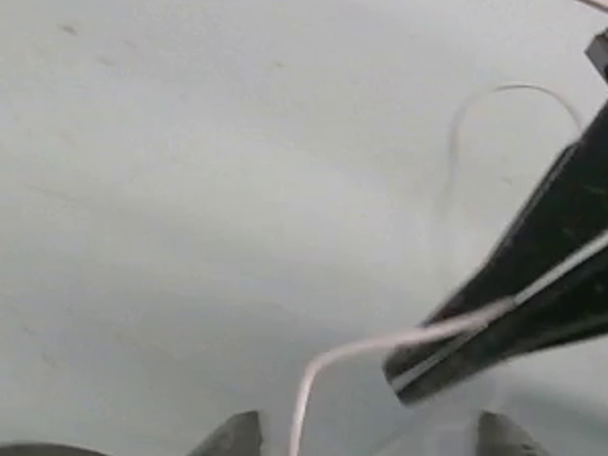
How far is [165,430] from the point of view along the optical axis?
1.395ft

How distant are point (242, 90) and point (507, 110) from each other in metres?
0.176

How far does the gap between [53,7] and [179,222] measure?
0.160m

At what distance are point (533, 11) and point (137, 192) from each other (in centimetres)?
31.0

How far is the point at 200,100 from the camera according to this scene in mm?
509

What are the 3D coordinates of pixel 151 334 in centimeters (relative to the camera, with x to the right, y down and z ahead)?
(-8.4, 6.0, 44.5)

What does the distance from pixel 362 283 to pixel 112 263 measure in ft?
0.472

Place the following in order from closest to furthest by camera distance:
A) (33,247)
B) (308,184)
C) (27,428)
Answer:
(27,428), (33,247), (308,184)

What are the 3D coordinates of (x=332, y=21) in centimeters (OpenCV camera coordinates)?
(2.0, -13.5, 54.7)

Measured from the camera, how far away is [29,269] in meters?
0.452

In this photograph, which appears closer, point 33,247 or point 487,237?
point 33,247

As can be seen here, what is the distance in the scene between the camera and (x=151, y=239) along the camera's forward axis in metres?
0.468

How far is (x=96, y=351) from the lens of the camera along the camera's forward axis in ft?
1.437

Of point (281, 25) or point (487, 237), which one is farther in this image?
point (281, 25)

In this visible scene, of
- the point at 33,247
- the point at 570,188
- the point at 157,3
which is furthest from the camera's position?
the point at 157,3

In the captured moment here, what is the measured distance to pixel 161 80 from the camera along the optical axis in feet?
1.675

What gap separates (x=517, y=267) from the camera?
0.519ft

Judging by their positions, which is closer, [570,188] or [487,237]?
[570,188]

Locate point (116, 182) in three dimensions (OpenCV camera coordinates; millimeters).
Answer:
(-107, -25, 479)

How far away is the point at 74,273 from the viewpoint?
45.4cm

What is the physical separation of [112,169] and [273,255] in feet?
0.346

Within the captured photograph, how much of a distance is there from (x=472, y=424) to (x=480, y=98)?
8.71 inches

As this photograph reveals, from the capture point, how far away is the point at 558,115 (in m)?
0.545
